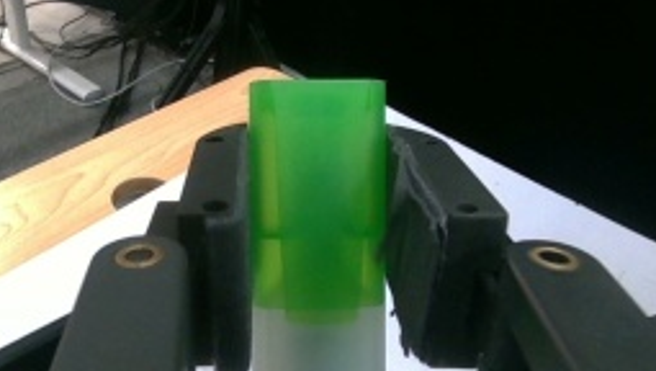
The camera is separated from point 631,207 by forty-two inches.
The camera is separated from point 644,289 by seventeen inches.
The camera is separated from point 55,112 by fifty-nine inches.
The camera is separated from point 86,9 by eighty inches.
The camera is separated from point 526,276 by three inches.
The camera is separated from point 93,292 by three inches.
